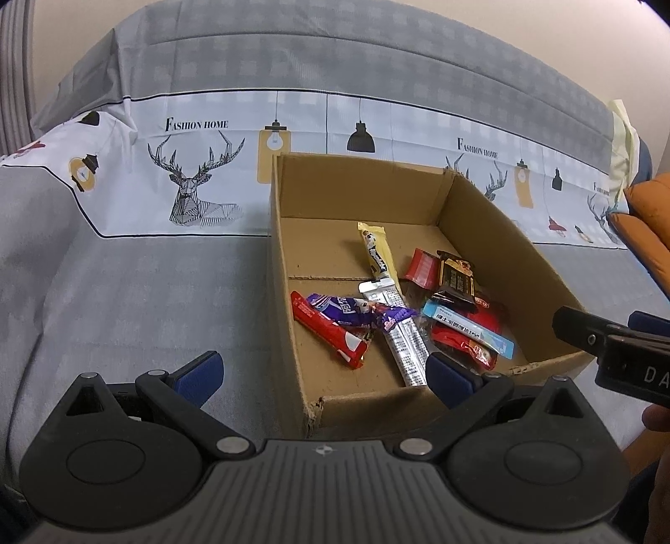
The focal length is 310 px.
closer one (the spot at (x=305, y=76), the purple candy seen at (x=356, y=312)):
The purple candy seen at (x=356, y=312)
the purple candy seen at (x=356, y=312)–the red bar seen at (x=331, y=333) distance:
1 in
shallower of the spot at (x=307, y=233) and the red bar seen at (x=331, y=333):
The red bar seen at (x=331, y=333)
